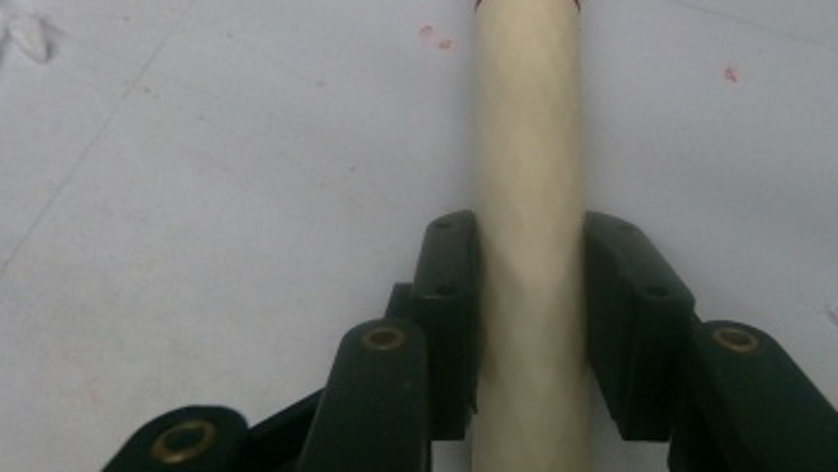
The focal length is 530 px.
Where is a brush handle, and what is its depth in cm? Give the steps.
Position in the image: (530, 136)
Edges: (482, 243), (581, 243)
Apparent span = 581 - 482 = 99 px
Physical span ≈ 1.7 cm
Depth = focal length × physical span / apparent span = 530 × 1.7 / 99 = 9.1 cm
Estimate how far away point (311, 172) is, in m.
0.120
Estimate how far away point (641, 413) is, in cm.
7.6
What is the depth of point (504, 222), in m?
0.089
